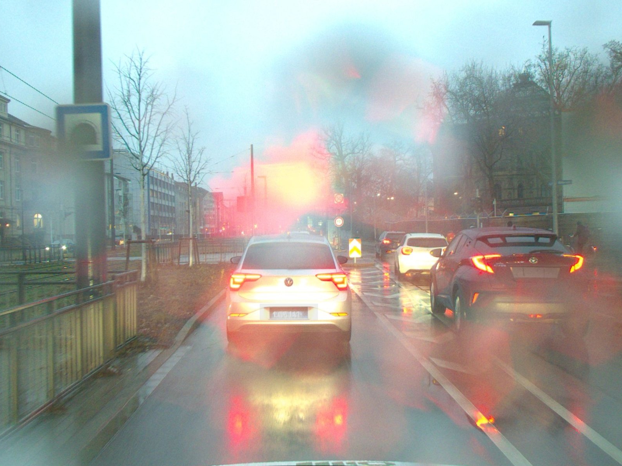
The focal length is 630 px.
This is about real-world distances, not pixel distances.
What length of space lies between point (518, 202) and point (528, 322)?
4.91 feet

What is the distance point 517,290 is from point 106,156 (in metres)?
5.31

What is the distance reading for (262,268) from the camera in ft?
25.8

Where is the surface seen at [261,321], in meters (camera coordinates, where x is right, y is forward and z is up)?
(-0.61, 7.79, -1.05)

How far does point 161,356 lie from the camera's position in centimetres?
732

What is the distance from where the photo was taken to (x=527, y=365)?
8068 mm

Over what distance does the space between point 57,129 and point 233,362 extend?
318cm

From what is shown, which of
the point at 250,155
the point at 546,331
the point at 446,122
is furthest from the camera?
the point at 446,122

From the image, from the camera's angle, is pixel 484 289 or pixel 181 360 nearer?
pixel 181 360

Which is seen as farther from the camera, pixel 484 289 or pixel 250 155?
pixel 484 289

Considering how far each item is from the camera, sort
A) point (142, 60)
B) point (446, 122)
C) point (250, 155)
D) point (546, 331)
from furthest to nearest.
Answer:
point (446, 122) > point (546, 331) > point (250, 155) > point (142, 60)

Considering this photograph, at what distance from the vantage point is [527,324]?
8.09 meters

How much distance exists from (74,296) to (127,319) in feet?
30.2

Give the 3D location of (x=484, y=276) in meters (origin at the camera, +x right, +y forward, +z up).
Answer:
(2.30, 8.30, -0.54)

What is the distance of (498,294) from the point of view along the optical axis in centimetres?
822

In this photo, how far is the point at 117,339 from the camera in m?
7.02

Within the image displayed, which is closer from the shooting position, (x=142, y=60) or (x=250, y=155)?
(x=142, y=60)

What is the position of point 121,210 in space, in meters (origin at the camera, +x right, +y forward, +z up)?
(-2.13, 7.05, 0.24)

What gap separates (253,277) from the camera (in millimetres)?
7890

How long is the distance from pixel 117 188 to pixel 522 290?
5167 millimetres

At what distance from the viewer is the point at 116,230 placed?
705cm

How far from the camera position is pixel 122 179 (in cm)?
709

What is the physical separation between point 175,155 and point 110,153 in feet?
2.35
